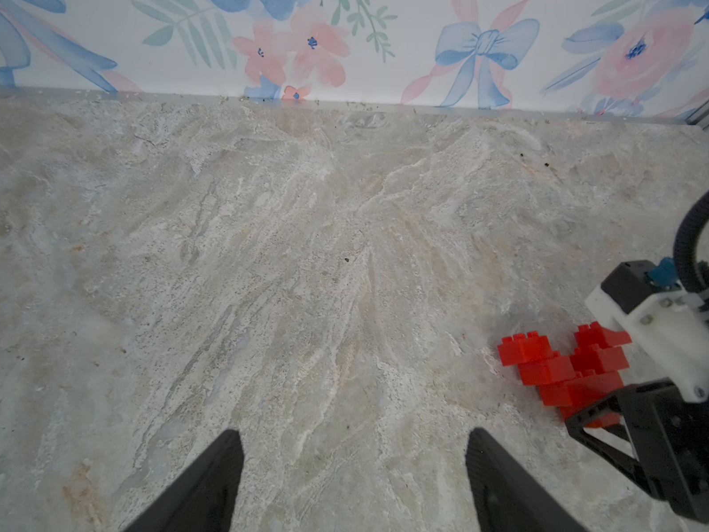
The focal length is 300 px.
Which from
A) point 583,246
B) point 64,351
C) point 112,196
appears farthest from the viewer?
point 583,246

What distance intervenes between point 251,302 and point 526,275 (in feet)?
1.024

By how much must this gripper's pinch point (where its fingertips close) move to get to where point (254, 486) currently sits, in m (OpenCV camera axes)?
(-0.078, 0.107, 0.132)

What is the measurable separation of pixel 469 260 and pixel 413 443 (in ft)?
0.643

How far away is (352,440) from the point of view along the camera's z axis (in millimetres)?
250

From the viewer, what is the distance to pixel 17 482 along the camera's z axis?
209 millimetres

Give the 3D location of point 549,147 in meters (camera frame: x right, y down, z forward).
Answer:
(0.303, -0.172, 0.463)

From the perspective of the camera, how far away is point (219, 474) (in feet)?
0.253

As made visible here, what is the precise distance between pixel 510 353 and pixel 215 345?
276mm

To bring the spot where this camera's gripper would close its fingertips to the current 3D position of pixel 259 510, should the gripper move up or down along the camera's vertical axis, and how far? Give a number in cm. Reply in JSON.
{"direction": "down", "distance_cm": 12.0}

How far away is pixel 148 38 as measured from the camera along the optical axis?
354 millimetres

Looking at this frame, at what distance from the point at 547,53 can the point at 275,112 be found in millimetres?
406

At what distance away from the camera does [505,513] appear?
0.234 feet

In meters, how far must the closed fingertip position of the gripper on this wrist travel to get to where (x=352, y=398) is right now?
0.180

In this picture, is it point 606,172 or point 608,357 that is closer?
point 608,357

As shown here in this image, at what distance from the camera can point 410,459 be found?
0.819 feet

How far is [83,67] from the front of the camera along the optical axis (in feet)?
1.202

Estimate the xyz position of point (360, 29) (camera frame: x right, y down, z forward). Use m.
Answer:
(0.008, -0.280, 0.381)

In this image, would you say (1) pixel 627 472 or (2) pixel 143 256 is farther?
(2) pixel 143 256

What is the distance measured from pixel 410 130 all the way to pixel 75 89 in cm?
43.4

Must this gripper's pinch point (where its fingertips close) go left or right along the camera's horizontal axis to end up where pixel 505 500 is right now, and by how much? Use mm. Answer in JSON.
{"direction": "right", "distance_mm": 36}

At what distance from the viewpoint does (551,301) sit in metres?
0.342

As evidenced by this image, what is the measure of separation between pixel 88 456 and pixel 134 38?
40.6 cm

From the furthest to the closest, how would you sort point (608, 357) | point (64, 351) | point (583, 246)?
point (583, 246)
point (608, 357)
point (64, 351)

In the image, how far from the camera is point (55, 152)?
1.073 ft

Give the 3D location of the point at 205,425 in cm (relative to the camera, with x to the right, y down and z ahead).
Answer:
(-12.0, 12.1, 24.0)

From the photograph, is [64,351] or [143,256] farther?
[143,256]
